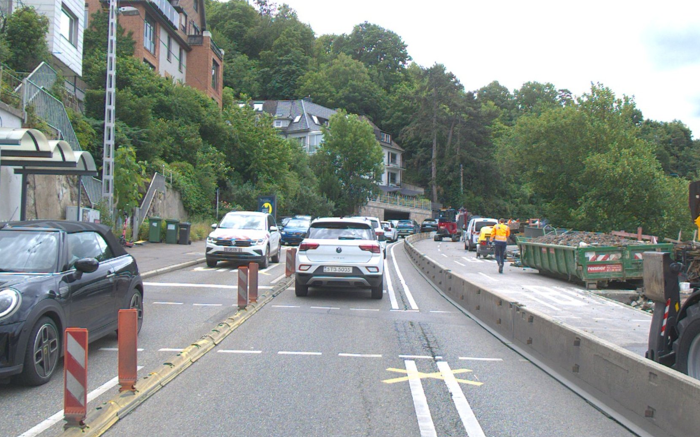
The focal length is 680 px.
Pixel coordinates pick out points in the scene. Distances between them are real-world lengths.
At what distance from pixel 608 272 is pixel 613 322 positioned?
6165mm

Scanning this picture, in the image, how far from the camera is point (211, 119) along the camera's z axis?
46525 millimetres

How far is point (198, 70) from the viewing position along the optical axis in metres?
60.4

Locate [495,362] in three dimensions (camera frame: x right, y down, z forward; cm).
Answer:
(162, 153, 761)

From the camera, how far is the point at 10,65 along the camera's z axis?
85.7 ft

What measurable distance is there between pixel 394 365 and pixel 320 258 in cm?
557

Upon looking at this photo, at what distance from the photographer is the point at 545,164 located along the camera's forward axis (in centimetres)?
4277

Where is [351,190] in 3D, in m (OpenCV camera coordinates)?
(0.23, -3.06, 77.66)

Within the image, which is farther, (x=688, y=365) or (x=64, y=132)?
(x=64, y=132)

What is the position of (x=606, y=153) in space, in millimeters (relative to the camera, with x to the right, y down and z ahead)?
(14627, -3519, 39061)

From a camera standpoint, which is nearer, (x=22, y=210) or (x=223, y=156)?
(x=22, y=210)

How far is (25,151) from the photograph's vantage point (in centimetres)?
1392

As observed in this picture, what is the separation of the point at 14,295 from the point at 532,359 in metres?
5.51

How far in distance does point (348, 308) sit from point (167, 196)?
25415 millimetres

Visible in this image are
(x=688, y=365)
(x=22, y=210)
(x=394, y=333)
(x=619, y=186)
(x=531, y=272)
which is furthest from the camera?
(x=619, y=186)

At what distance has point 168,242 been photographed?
30.2 metres

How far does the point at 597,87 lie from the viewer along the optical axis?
134 ft

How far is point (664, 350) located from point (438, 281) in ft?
35.3

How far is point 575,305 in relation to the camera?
1360cm

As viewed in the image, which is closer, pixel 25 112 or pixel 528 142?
pixel 25 112

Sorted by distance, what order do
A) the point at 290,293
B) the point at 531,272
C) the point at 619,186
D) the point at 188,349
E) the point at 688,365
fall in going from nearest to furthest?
1. the point at 688,365
2. the point at 188,349
3. the point at 290,293
4. the point at 531,272
5. the point at 619,186

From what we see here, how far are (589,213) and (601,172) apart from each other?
3.06 metres

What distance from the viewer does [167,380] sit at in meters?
6.33
